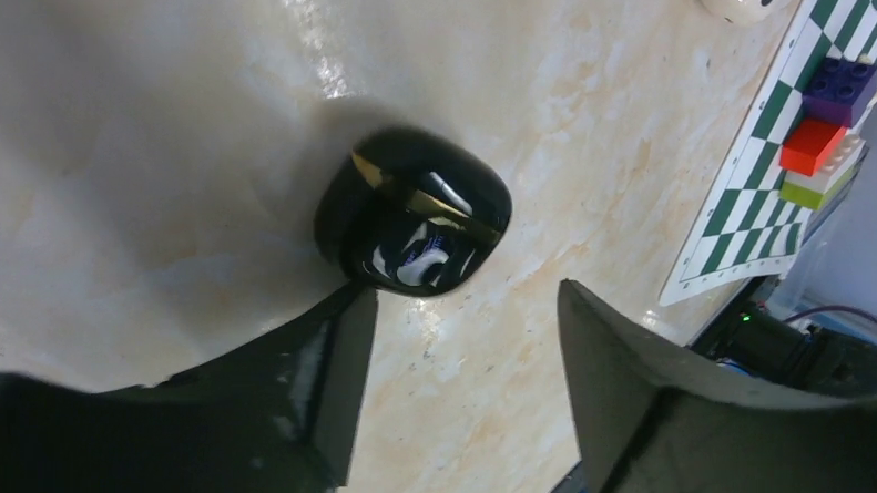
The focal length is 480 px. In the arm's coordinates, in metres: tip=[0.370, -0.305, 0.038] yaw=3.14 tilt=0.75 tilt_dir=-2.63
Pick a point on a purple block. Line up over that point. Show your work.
Purple block: at (844, 83)
Where the gripper would land: (421, 261)
Error right in the picture: about 0.341 m
Error up in the picture: about 0.016 m
Picture right, in the arm's axes = (cos(yaw), sin(yaw)) = (cos(3.14), sin(3.14)) = (-1.000, 0.002)
Picture up, in the arm's axes = (-sin(yaw), cos(yaw)) = (-0.002, -1.000)
Move = error right * picture right + error up * picture up = 0.341 * (-1.000, 0.002) + 0.016 * (-0.002, -1.000) = (-0.341, -0.015) m
Goal = tip + move = (0.370, -0.305) + (-0.341, -0.015) = (0.029, -0.320) m
Distance to move = sqrt((-0.341)^2 + (-0.015)^2) = 0.341 m
Lined up before the move (within 0.02 m)? 0.341 >= 0.02, so no
